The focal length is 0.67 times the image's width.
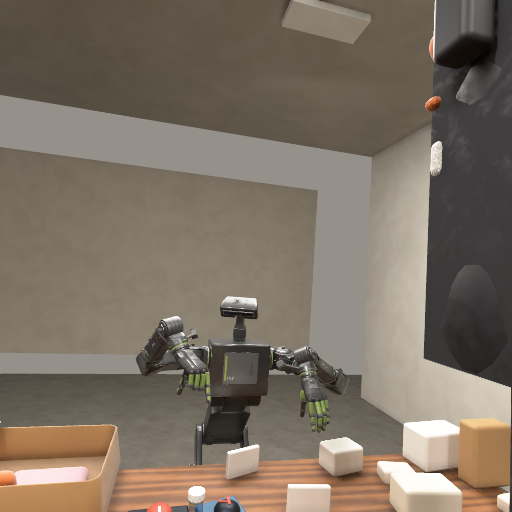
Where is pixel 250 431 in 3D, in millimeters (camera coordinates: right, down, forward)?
(-54, 1730, 3438)

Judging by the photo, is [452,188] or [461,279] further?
[452,188]

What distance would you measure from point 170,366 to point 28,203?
5967 mm

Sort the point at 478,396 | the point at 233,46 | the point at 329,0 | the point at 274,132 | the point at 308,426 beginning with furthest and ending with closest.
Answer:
the point at 274,132, the point at 308,426, the point at 478,396, the point at 233,46, the point at 329,0

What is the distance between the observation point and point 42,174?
6.083 meters

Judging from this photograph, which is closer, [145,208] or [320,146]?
[320,146]

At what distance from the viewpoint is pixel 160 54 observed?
9.774ft

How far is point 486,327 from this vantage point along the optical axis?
654mm

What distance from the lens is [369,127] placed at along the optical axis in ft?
13.341

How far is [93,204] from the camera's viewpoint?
6.255 m

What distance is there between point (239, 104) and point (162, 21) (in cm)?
126.7

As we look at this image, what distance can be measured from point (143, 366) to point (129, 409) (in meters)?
2.947

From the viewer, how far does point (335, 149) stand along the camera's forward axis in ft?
15.723

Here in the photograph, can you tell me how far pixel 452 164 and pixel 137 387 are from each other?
182.51 inches

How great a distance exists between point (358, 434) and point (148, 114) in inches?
166.20

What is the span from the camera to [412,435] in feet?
4.584

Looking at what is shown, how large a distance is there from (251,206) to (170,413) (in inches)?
167.72

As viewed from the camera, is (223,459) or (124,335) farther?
(124,335)

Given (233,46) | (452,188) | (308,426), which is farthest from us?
(308,426)

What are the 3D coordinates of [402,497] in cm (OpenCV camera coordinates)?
(44.0, 72.5, 104.7)

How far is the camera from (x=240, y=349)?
5.324 ft

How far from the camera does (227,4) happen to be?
2.385m

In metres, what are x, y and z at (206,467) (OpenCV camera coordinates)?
(-0.179, 0.765, 1.262)
